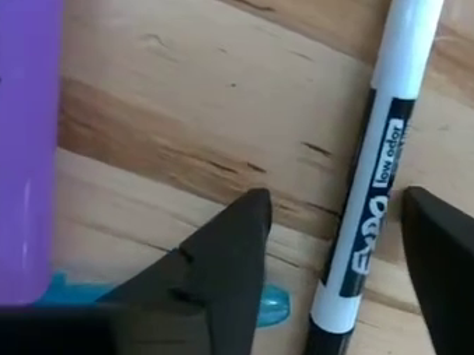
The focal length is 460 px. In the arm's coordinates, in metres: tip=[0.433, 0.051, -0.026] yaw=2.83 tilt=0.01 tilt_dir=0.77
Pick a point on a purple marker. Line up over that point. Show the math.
Purple marker: pixel (4, 73)
Spot straight below the gripper: (338, 208)
Gap right in the image ≈ -0.056 m
Gap up in the image ≈ 0.040 m
Image right, in the arm's axes = (cos(yaw), sin(yaw)) = (cos(2.83), sin(2.83)) = (-0.952, 0.307)
Image up, in the arm's axes = (-sin(yaw), cos(yaw)) = (-0.307, -0.952)
Move = gap right × image right + gap up × image up = -0.056 × (-0.952, 0.307) + 0.040 × (-0.307, -0.952) = (0.041, -0.055) m
Target = tip + move = (0.433, 0.051) + (0.041, -0.055) = (0.474, -0.004) m
Distance to move = √(0.041² + (-0.055)²) = 0.069 m
Lined up already (within 0.02 m)? 0.069 ≥ 0.02, so no
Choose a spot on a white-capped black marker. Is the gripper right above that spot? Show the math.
White-capped black marker: pixel (379, 157)
Spot straight below the gripper: (338, 208)
Gap right in the image ≈ 0.006 m
Gap up in the image ≈ 0.022 m
Image right, in the arm's axes = (cos(yaw), sin(yaw)) = (cos(2.83), sin(2.83)) = (-0.952, 0.307)
Image up, in the arm's axes = (-sin(yaw), cos(yaw)) = (-0.307, -0.952)
Move = gap right × image right + gap up × image up = 0.006 × (-0.952, 0.307) + 0.022 × (-0.307, -0.952) = (-0.012, -0.019) m
Target = tip + move = (0.433, 0.051) + (-0.012, -0.019) = (0.421, 0.032) m
Distance to move = √((-0.012)² + (-0.019)²) = 0.022 m
Lined up (within 0.02 m)? 0.022 ≥ 0.02, so no
